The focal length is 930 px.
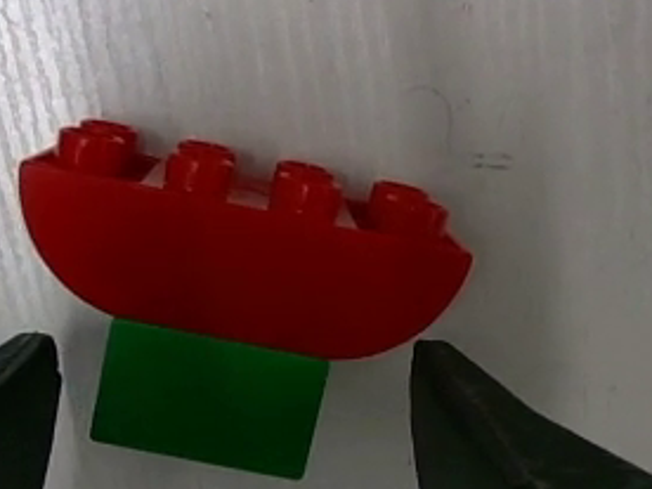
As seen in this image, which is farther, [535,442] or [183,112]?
[183,112]

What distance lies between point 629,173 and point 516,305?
0.030 metres

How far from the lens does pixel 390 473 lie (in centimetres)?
17.0

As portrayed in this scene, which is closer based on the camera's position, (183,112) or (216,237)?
(216,237)

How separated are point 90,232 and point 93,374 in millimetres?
43

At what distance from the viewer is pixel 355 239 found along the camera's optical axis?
0.429 feet

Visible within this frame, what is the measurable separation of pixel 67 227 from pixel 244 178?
0.037 m

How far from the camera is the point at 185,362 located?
13.3cm

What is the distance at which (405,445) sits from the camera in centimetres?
16.9

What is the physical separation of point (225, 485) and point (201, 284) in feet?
0.177

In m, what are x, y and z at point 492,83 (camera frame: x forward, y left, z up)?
(0.157, -0.028, 0.027)

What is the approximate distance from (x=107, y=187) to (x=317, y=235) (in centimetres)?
3.0

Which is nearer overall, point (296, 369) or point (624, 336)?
point (296, 369)

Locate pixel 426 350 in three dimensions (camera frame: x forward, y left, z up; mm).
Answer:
(138, -15, -16)

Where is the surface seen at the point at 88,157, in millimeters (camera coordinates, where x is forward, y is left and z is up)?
(128, 33, 12)

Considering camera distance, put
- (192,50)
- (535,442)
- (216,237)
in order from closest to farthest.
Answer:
(535,442) < (216,237) < (192,50)

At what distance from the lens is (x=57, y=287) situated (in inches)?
6.25

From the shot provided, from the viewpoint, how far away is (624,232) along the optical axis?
0.164 m

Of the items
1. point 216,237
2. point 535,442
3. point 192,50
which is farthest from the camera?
point 192,50

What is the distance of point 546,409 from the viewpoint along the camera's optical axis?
6.68 inches

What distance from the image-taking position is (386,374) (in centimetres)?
16.6

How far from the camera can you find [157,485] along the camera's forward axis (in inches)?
6.60

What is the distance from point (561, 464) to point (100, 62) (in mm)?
99
